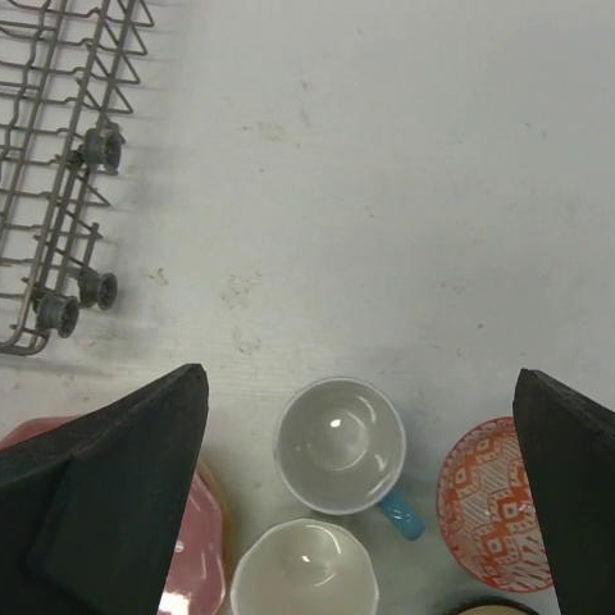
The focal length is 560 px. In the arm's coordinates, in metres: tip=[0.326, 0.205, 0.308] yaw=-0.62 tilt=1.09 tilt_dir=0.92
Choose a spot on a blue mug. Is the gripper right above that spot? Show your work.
Blue mug: at (341, 447)
Going straight down, the gripper lands at: (342, 406)
Offset right in the picture ≈ 0.000 m
Offset up in the picture ≈ -0.027 m
Picture right, in the arm's axes = (cos(yaw), sin(yaw)) = (cos(-0.62), sin(-0.62)) = (0.814, -0.581)
Picture up, in the arm's axes = (-sin(yaw), cos(yaw)) = (0.581, 0.814)
Move = offset right × picture right + offset up × picture up = 0.000 × (0.814, -0.581) + (-0.027) × (0.581, 0.814) = (-0.016, -0.022) m
Target = tip + move = (0.326, 0.205) + (-0.016, -0.022) = (0.310, 0.183) m
Length of the move = √((-0.016)² + (-0.022)²) = 0.027 m
Lined up (within 0.02 m)? 0.027 ≥ 0.02, so no
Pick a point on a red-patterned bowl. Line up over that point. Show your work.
Red-patterned bowl: at (488, 525)
Going straight down, the gripper lands at: (342, 406)
Offset right in the picture ≈ 0.114 m
Offset up in the picture ≈ -0.087 m
Picture right, in the arm's axes = (cos(yaw), sin(yaw)) = (cos(-0.62), sin(-0.62)) = (0.814, -0.581)
Picture up, in the arm's axes = (-sin(yaw), cos(yaw)) = (0.581, 0.814)
Move = offset right × picture right + offset up × picture up = 0.114 × (0.814, -0.581) + (-0.087) × (0.581, 0.814) = (0.042, -0.137) m
Target = tip + move = (0.326, 0.205) + (0.042, -0.137) = (0.368, 0.068) m
Length of the move = √(0.042² + (-0.137)²) = 0.143 m
Lined up to begin with (within 0.02 m)? 0.143 ≥ 0.02, so no
